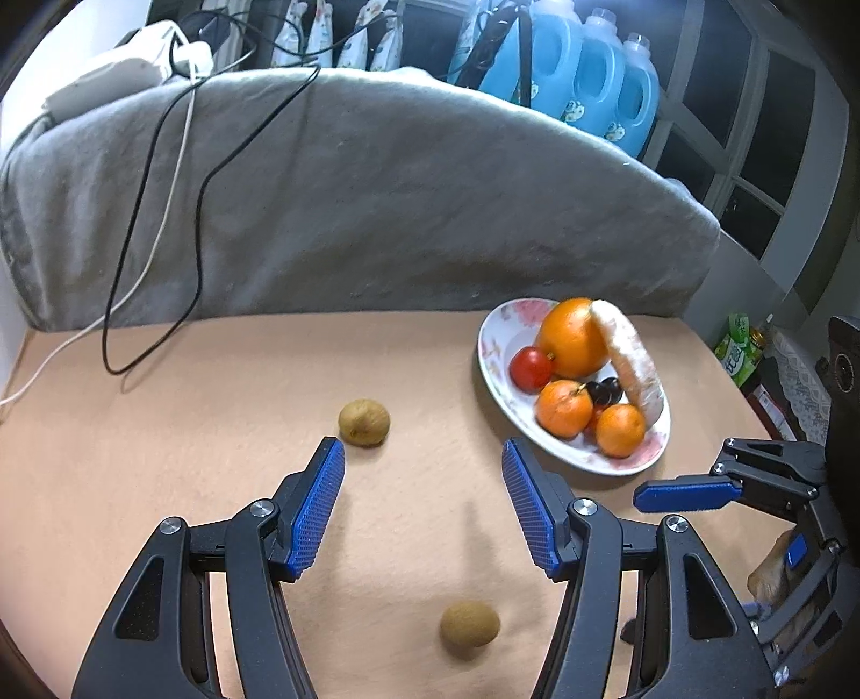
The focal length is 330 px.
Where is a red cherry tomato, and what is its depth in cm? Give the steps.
Location: (530, 367)
Edges: (515, 385), (546, 354)
Size in pixels = √((546 − 515)² + (385 − 354)²) = 44 px
Physical size ≈ 3.3 cm
Distance = focal length × physical size / size in pixels = 330 × 3.3 / 44 = 24.8 cm
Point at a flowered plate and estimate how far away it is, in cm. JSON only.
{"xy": [511, 326], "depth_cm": 27.2}
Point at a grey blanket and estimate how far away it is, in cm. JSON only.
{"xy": [401, 190], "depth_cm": 20.7}
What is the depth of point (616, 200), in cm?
24.8
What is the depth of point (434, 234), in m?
0.240
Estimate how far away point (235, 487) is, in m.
0.152
